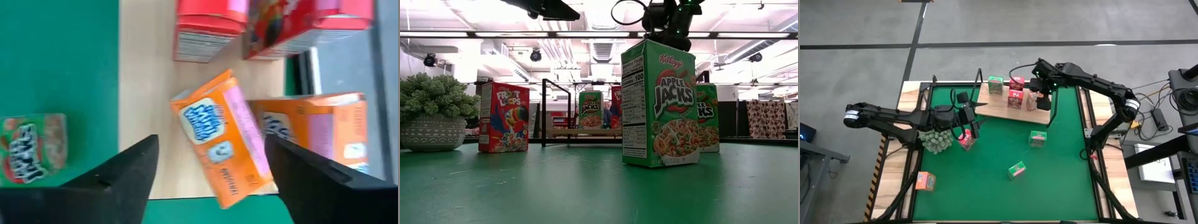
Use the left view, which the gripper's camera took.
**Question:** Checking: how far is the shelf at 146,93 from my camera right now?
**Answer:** Roughly 22.9 cm from the viewpoint.

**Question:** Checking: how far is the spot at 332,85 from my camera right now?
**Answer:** Roughly 123.5 cm from the viewpoint.

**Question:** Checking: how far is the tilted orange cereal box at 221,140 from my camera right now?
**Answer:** Roughly 11.7 cm from the viewpoint.

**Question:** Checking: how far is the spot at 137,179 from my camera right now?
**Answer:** Roughly 7.7 cm from the viewpoint.

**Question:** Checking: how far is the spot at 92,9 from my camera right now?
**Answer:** Roughly 26.0 cm from the viewpoint.

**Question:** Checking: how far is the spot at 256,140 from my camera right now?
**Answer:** Roughly 12.0 cm from the viewpoint.

